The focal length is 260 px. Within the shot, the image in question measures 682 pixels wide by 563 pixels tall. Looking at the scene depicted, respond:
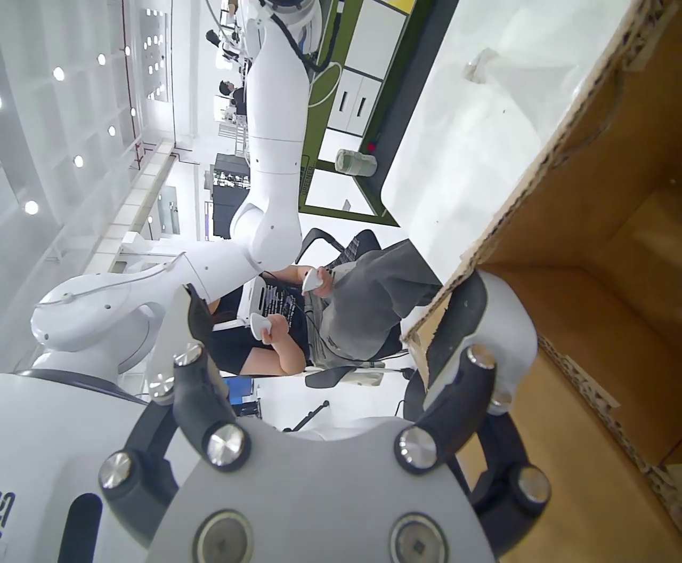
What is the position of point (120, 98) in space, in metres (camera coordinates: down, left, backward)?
(-3.482, 4.254, -4.795)

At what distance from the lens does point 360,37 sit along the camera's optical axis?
1.341m

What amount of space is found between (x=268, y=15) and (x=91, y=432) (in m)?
0.430

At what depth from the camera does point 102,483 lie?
0.055m

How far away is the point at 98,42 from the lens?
3.994 metres

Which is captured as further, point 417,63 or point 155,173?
point 155,173

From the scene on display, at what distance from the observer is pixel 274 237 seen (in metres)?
0.420

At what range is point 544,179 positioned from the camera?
0.148 meters

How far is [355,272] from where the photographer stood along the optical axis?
696 millimetres

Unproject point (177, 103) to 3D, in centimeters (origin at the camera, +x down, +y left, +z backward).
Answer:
(-353.1, 321.8, -513.1)

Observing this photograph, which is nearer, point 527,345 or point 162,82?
point 527,345

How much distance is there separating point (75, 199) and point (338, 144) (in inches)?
198.61

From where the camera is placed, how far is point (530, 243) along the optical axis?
18.8 cm

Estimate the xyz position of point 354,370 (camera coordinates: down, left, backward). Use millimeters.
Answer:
(329, -77, -828)

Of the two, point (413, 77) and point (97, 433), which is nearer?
point (97, 433)

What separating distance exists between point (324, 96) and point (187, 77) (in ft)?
20.522

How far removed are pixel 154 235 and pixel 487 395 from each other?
21.849 feet

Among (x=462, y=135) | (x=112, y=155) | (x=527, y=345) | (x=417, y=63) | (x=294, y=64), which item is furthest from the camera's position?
(x=112, y=155)

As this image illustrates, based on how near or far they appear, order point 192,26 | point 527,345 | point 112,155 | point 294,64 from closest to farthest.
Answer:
point 527,345 < point 294,64 < point 192,26 < point 112,155

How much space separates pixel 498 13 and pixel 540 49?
110 mm

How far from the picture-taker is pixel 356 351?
78.1 cm

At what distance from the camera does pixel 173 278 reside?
1.195 ft

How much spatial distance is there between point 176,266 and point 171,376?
0.346 metres
